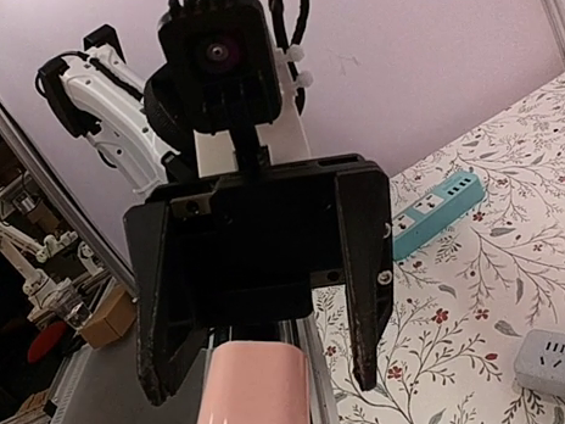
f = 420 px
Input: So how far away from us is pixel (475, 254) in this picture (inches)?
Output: I'd say 17.6 inches.
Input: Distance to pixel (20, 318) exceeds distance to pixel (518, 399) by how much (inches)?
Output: Estimated 105.5 inches.
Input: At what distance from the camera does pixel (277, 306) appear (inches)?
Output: 7.3 inches, roughly.
